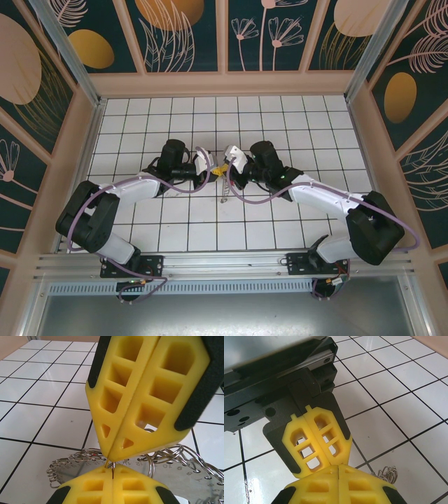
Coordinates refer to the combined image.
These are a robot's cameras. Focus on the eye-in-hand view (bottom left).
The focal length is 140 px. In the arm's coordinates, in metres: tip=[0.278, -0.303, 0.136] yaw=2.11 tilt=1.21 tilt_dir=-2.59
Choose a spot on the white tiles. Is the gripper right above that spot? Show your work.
White tiles: pixel (41, 388)
Where the gripper would land: (113, 471)
Gap right in the image ≈ -0.194 m
Gap up in the image ≈ 0.278 m
Image right, in the arm's axes = (cos(yaw), sin(yaw)) = (cos(2.11), sin(2.11)) = (-0.513, 0.858)
Image up, in the arm's axes = (-sin(yaw), cos(yaw)) = (-0.858, -0.513)
Move = gap right × image right + gap up × image up = -0.194 × (-0.513, 0.858) + 0.278 × (-0.858, -0.513) = (-0.139, -0.309) m
Target = tip + move = (0.278, -0.303) + (-0.139, -0.309) = (0.139, -0.612) m
Distance to move = √((-0.139)² + (-0.309)²) = 0.339 m
Lined up (within 0.02 m)? 0.339 ≥ 0.02, so no
